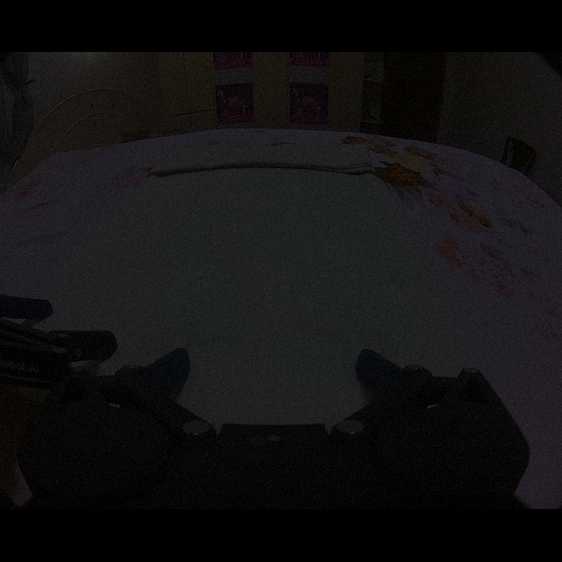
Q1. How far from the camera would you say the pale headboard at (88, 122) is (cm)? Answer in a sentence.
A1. The photo places the pale headboard at (88, 122) at a depth of 114.1 cm.

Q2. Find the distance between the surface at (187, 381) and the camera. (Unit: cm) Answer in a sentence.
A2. The distance from the camera to the surface at (187, 381) is 13.3 cm.

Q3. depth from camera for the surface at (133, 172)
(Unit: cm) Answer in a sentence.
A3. The surface at (133, 172) lies at roughly 43.5 cm from the camera.

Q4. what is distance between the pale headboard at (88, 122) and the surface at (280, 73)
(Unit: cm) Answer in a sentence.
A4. A straight line from the pale headboard at (88, 122) to the surface at (280, 73) would be 180.0 cm long.

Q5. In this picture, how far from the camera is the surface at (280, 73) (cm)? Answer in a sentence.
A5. From the lens, the surface at (280, 73) is about 188.1 cm away.

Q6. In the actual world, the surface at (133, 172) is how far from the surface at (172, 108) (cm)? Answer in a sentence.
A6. The distance from the surface at (133, 172) to the surface at (172, 108) is 254.9 cm.

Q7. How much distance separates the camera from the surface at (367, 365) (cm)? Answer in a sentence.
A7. In camera coordinates, the surface at (367, 365) has a depth of 11.9 cm.

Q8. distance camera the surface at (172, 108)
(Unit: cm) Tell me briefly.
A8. The scene depth at the surface at (172, 108) is 212.3 cm.

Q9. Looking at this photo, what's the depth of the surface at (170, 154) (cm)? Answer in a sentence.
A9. From where the picture was taken, the surface at (170, 154) is about 49.2 cm away.

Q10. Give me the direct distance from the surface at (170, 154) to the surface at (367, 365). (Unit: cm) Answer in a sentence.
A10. The distance separating the surface at (170, 154) and the surface at (367, 365) is roughly 58.1 cm.

